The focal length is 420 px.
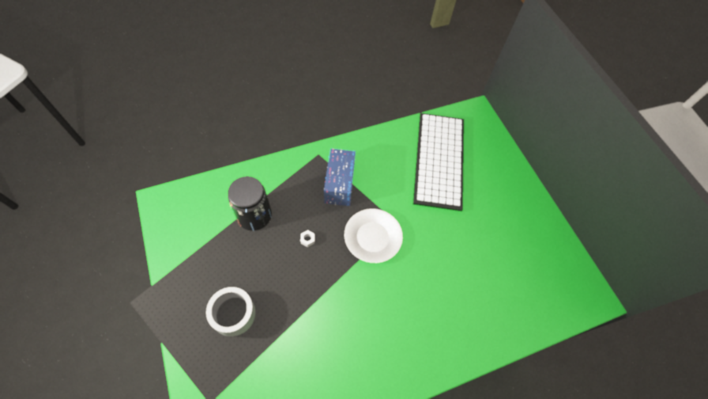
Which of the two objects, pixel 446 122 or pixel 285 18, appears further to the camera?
pixel 285 18

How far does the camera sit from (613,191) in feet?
3.065

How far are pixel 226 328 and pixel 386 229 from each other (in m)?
0.437

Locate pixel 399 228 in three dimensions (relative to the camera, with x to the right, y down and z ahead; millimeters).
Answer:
(114, 72, 1058)

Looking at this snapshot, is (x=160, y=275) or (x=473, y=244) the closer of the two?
(x=160, y=275)

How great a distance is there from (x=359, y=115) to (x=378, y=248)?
1215mm

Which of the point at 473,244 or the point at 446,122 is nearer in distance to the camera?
the point at 473,244

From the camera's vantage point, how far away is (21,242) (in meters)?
1.731

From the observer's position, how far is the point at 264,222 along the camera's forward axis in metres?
1.034

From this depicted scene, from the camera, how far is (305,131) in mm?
2064

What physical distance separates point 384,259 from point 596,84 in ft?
1.965

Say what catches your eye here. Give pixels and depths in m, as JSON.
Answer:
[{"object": "jar", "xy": [250, 203], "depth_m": 0.941}, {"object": "keyboard", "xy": [439, 162], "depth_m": 1.155}, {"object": "plate", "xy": [373, 235], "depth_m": 1.058}, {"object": "box", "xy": [339, 176], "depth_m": 1.057}]

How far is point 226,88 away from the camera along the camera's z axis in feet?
7.102

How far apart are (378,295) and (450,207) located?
0.299 m

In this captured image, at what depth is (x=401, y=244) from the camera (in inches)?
40.87

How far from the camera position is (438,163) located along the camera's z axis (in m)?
1.153

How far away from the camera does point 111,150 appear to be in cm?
195.9

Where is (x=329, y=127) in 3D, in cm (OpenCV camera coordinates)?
(-12.3, -35.2, 208.0)
